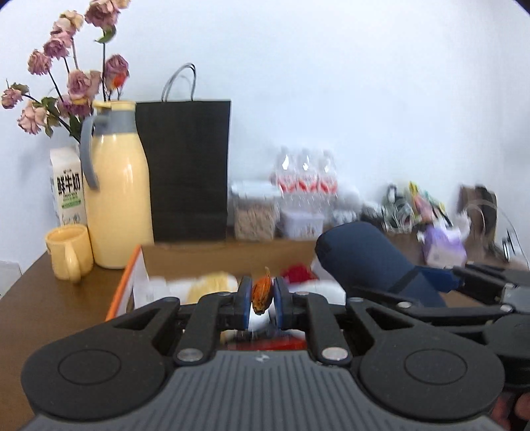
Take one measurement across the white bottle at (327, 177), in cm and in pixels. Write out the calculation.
Real size ≈ 12.8 cm
Edges: (327, 150), (327, 194)
Size in pixels = 194 − 150 = 44 px
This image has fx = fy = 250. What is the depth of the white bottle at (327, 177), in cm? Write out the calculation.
Depth = focal length × real size ÷ size in pixels = 250 × 12.8 ÷ 44 = 72.7 cm
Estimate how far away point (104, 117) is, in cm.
33.8
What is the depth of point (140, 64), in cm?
51.0
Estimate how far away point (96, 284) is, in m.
0.358
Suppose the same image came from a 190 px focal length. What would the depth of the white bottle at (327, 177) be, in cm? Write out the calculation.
Depth = focal length × real size ÷ size in pixels = 190 × 12.8 ÷ 44 = 55.3 cm
